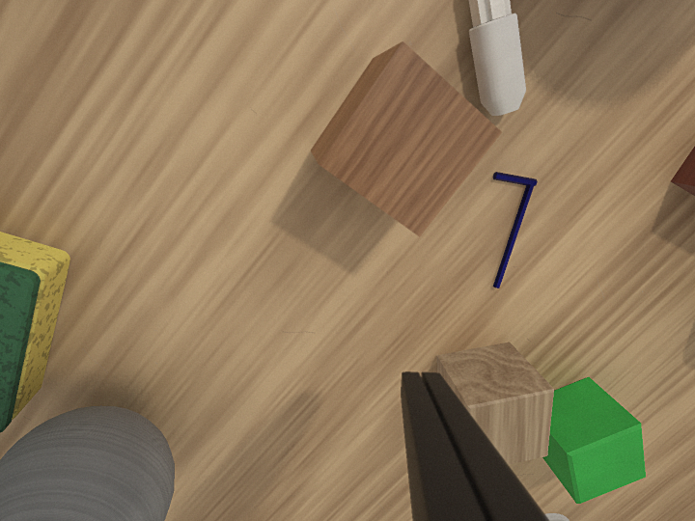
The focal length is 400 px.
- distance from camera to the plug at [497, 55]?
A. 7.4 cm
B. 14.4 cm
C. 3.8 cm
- B
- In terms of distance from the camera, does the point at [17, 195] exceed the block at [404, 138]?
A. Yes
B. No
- A
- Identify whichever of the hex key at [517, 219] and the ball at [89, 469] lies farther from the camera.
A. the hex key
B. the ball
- A
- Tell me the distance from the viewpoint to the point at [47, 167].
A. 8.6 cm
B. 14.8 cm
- B
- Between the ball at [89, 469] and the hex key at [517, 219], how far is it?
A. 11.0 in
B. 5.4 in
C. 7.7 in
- C
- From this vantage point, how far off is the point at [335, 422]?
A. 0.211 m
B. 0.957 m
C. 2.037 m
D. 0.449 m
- A
